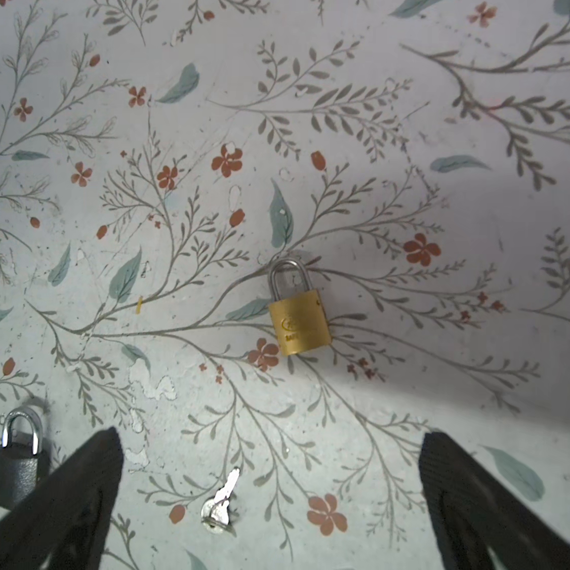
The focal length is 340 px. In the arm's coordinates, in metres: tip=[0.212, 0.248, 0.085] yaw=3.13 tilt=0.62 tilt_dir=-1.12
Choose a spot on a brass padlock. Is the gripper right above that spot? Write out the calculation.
Brass padlock: at (299, 320)
Spot straight below the gripper: (314, 382)
Gap right in the picture ≈ -0.004 m
Gap up in the picture ≈ 0.029 m
Picture right, in the arm's axes = (cos(yaw), sin(yaw)) = (cos(3.13), sin(3.13)) = (-1.000, 0.012)
Picture up, in the arm's axes = (-sin(yaw), cos(yaw)) = (-0.012, -1.000)
Move = gap right · picture right + gap up · picture up = -0.004 · (-1.000, 0.012) + 0.029 · (-0.012, -1.000) = (0.004, -0.029) m
New position = tip + move = (0.212, 0.248) + (0.004, -0.029) = (0.216, 0.219) m
Distance to move = √(0.004² + (-0.029)²) = 0.029 m
Lined up (within 0.02 m)? 0.029 ≥ 0.02, so no
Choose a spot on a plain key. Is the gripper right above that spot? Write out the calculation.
Plain key: at (219, 497)
Spot straight below the gripper: (314, 382)
Gap right in the picture ≈ -0.049 m
Gap up in the picture ≈ -0.057 m
Picture right, in the arm's axes = (cos(yaw), sin(yaw)) = (cos(3.13), sin(3.13)) = (-1.000, 0.012)
Picture up, in the arm's axes = (-sin(yaw), cos(yaw)) = (-0.012, -1.000)
Move = gap right · picture right + gap up · picture up = -0.049 · (-1.000, 0.012) + (-0.057) · (-0.012, -1.000) = (0.050, 0.056) m
New position = tip + move = (0.212, 0.248) + (0.050, 0.056) = (0.262, 0.304) m
Distance to move = √(0.050² + 0.056²) = 0.075 m
Lined up (within 0.02 m)? 0.075 ≥ 0.02, so no
